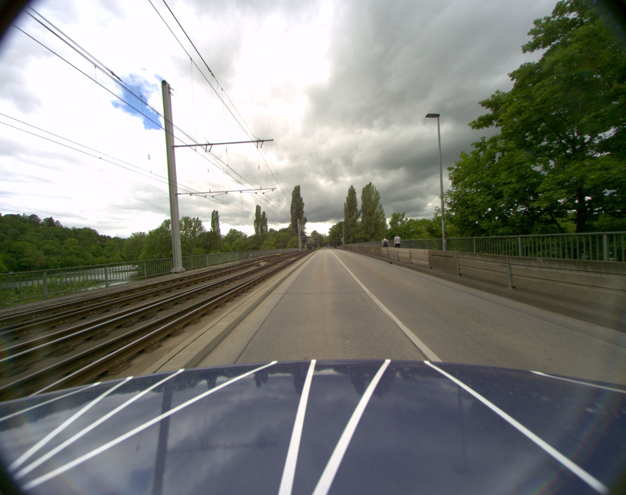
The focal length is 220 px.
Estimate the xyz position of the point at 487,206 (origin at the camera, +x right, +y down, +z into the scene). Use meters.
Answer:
(7.42, -1.87, 9.45)

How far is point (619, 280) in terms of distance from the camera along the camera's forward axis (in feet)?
11.3

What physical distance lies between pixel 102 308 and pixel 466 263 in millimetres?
11681

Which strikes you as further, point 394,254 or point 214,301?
point 394,254

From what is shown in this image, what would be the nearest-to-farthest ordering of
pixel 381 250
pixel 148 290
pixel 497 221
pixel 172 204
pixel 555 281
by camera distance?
pixel 555 281 → pixel 148 290 → pixel 497 221 → pixel 172 204 → pixel 381 250

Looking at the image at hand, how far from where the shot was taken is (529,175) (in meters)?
8.23

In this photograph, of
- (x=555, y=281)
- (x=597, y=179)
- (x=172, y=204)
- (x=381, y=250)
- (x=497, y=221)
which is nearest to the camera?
(x=555, y=281)

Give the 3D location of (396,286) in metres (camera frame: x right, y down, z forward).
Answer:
(2.81, 1.26, 7.54)

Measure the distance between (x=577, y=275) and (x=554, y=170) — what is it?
712 cm

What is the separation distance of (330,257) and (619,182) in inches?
697

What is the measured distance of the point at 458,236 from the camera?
13969 millimetres

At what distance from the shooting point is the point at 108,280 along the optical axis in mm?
9673

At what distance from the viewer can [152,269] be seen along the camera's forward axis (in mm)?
12261

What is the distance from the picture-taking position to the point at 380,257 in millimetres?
17250

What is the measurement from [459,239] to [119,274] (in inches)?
671

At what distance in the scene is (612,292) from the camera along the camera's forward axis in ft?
11.6

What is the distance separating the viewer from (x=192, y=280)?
1210cm

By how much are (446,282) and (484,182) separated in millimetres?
5935

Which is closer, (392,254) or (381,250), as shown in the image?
(392,254)

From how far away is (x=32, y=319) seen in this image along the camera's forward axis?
5.66m

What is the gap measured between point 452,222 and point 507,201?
335 centimetres

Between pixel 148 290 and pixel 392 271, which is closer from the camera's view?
pixel 148 290

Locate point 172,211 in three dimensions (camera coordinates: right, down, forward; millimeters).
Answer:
(-8825, -2388, 13663)
